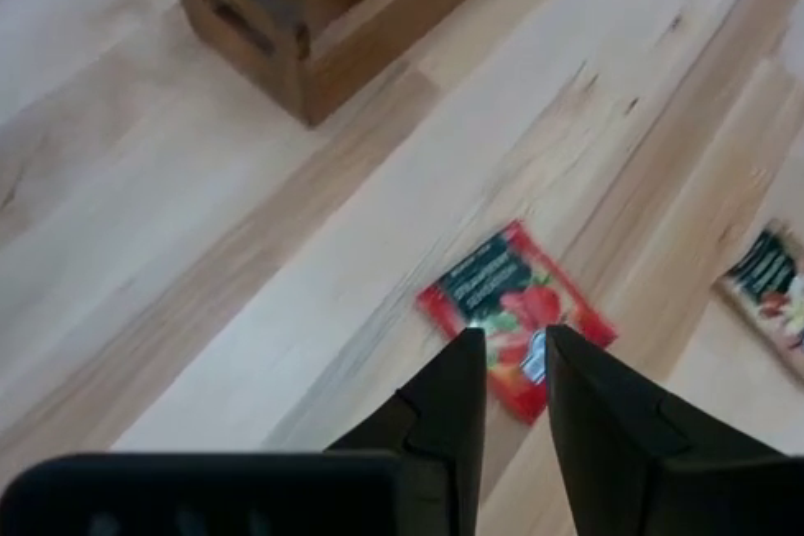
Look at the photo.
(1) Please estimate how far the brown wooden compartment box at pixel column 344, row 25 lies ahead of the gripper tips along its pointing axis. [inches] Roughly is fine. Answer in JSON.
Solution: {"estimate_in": 6}
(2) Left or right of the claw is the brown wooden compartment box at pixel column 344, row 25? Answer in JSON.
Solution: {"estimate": "left"}
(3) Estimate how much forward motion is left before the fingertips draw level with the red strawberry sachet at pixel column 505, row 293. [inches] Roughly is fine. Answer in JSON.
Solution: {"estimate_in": 5}
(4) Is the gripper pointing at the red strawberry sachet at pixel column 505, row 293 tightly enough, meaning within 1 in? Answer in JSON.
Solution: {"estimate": false}
